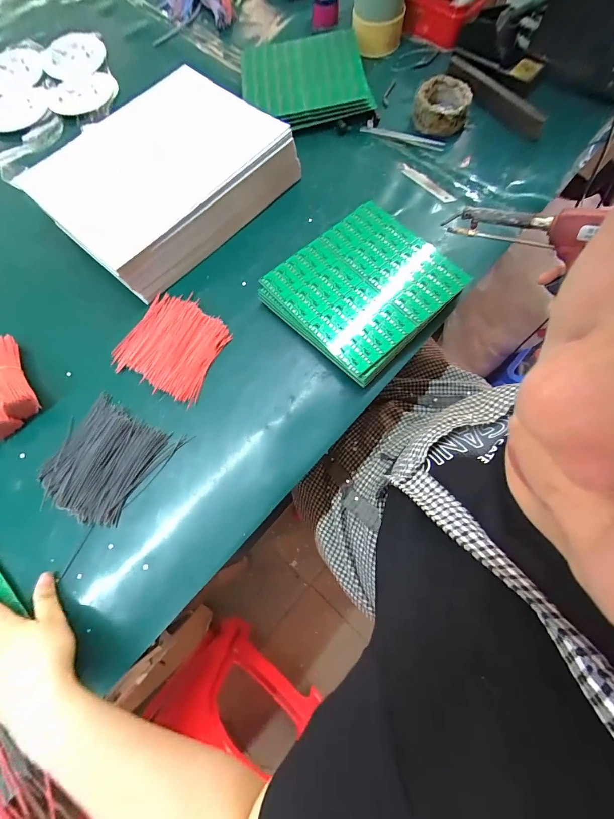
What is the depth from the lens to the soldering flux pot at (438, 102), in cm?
56.8
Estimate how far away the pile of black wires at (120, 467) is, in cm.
39.7
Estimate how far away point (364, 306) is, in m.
0.44
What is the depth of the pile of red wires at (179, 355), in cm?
44.4
